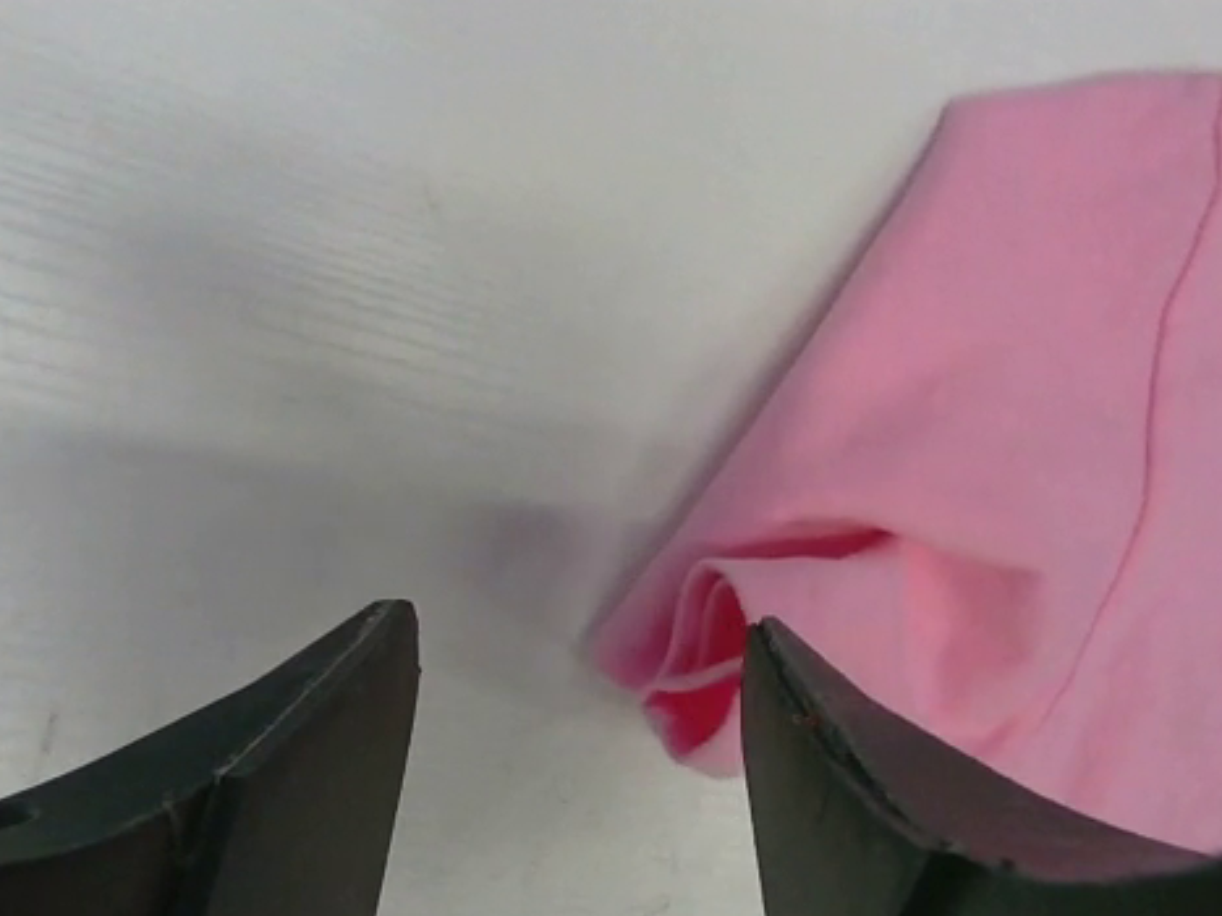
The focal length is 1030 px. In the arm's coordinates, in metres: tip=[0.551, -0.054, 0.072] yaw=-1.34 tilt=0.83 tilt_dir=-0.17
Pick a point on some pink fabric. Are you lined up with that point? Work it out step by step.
Pink fabric: pixel (1095, 480)
Going straight down, the gripper lands at: (481, 570)
Gap right in the picture ≈ 0.153 m
Gap up in the picture ≈ 0.012 m
Picture right, in the arm's axes = (cos(yaw), sin(yaw)) = (cos(-1.34), sin(-1.34)) = (0.229, -0.973)
Picture up, in the arm's axes = (-sin(yaw), cos(yaw)) = (0.973, 0.229)
Move = gap right · picture right + gap up · picture up = 0.153 · (0.229, -0.973) + 0.012 · (0.973, 0.229) = (0.047, -0.146) m
Goal = tip + move = (0.551, -0.054) + (0.047, -0.146) = (0.598, -0.200) m
Length of the move = √(0.047² + (-0.146)²) = 0.153 m
Lined up (within 0.02 m)? 0.153 ≥ 0.02, so no
